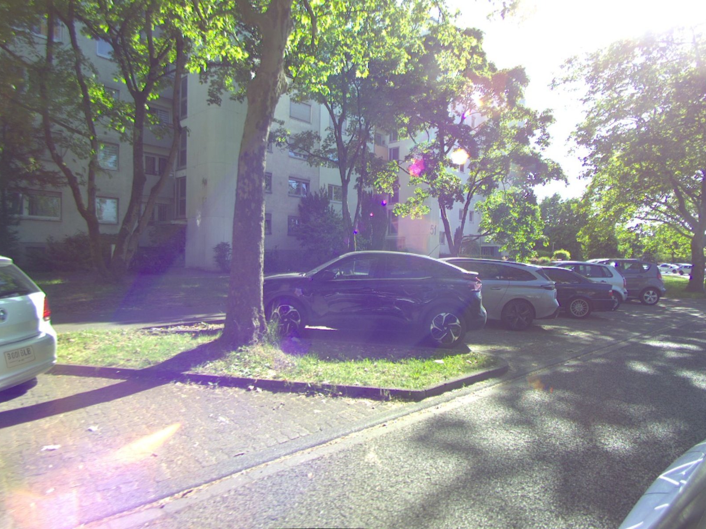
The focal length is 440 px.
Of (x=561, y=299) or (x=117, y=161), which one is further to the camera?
(x=117, y=161)

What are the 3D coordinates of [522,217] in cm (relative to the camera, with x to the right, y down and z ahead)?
(902, -239, 2413)

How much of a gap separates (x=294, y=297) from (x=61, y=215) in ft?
60.5

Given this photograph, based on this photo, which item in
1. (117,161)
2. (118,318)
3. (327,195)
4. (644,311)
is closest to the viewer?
(118,318)

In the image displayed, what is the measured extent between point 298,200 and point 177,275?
16.9 metres

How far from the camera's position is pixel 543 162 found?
78.1 ft

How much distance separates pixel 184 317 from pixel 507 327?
261 inches

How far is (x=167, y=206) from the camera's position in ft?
82.5

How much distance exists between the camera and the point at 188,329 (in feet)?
23.0

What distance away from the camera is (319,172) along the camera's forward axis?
33.7 metres

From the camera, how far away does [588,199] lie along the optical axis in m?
48.1

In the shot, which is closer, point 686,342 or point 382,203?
point 686,342

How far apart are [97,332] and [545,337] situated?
795 cm

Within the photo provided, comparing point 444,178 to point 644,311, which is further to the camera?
point 444,178

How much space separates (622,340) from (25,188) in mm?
23290

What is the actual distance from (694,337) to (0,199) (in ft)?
75.4

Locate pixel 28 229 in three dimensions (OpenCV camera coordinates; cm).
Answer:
(-1506, -158, 1929)

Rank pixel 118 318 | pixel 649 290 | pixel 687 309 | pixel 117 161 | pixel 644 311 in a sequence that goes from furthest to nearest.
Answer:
pixel 117 161 → pixel 649 290 → pixel 687 309 → pixel 644 311 → pixel 118 318

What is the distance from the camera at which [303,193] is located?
107 ft

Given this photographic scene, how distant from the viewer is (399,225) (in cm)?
3992

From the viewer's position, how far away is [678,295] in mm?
19878

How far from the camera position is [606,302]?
39.2 ft

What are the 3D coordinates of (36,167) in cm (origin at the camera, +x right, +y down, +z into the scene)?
(-1199, -352, 1573)
